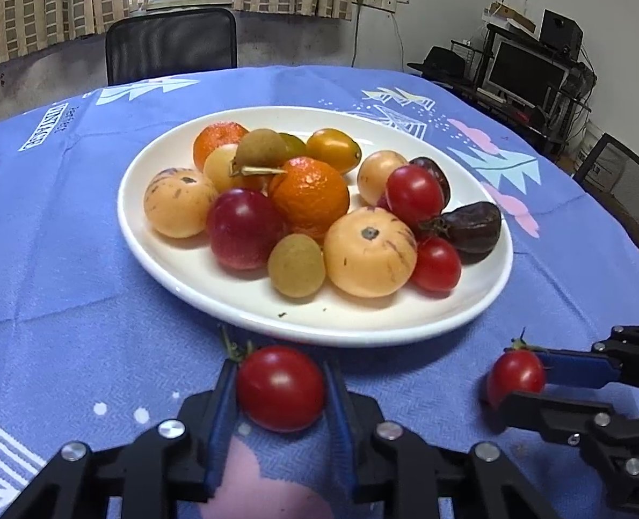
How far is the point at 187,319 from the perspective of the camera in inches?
5.82

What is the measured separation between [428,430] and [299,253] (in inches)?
3.96

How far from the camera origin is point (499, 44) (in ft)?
4.277

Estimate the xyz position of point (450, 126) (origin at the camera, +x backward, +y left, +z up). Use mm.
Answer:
(-429, -196, 195)

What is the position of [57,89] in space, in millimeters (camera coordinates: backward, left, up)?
(-808, 935, 666)

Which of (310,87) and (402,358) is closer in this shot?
(402,358)

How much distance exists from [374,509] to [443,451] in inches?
2.12

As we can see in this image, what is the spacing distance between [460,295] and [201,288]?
0.442 ft

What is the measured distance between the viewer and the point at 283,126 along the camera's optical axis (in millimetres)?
286

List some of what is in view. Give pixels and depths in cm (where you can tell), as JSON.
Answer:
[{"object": "black chair", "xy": [171, 50], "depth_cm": 81.8}, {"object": "wide white ceramic plate", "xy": [194, 286]}, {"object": "green stem", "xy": [236, 352]}]

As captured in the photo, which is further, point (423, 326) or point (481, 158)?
point (481, 158)

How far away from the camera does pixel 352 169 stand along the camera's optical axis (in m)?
0.240

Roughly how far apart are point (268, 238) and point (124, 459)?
4.55 inches

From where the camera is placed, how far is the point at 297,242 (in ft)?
0.493

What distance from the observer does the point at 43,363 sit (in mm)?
111

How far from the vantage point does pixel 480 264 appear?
0.188m

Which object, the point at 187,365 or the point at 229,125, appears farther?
the point at 229,125

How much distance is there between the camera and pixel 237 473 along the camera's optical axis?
10.3 centimetres
